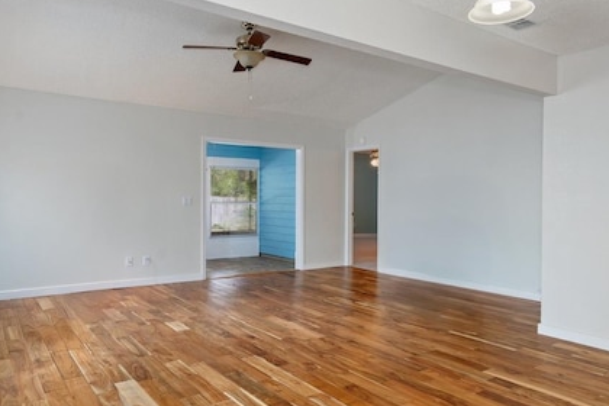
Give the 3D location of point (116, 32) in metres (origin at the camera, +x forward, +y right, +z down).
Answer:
(4.74, -1.83, -1.66)

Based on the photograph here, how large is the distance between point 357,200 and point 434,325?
1012 cm

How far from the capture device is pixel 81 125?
6.07 metres

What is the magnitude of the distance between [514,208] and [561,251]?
1.81 metres

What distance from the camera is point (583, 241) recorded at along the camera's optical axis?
3795mm

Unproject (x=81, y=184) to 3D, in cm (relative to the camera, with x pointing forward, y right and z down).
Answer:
(605, -281, -22)

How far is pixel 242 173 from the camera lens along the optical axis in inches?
395

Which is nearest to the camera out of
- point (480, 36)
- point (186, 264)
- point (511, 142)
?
point (480, 36)

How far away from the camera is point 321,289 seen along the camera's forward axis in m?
6.21

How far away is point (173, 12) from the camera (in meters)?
4.45

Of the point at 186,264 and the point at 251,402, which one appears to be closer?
the point at 251,402

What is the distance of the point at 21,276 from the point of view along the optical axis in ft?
18.6

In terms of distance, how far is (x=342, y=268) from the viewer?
26.3ft

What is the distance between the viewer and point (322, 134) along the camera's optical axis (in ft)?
26.6

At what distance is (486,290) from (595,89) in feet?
9.99

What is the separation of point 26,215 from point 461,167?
560 cm

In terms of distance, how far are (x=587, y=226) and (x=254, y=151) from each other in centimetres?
731

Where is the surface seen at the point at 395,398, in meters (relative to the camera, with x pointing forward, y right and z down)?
(2.73, 0.56, 1.20)

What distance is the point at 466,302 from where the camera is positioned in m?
5.34

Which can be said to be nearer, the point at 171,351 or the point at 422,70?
the point at 171,351

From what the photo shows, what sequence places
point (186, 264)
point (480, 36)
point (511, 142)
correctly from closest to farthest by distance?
point (480, 36)
point (511, 142)
point (186, 264)

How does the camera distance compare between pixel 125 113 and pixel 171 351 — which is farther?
pixel 125 113

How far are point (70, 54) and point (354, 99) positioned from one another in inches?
150
